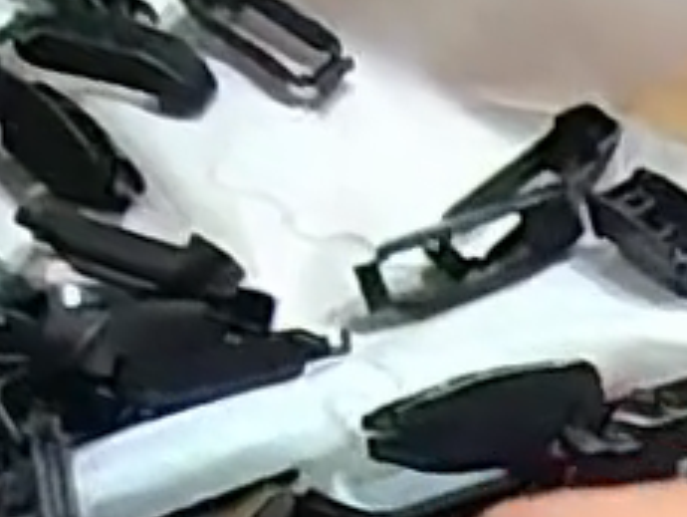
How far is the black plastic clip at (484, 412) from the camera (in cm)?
35.1
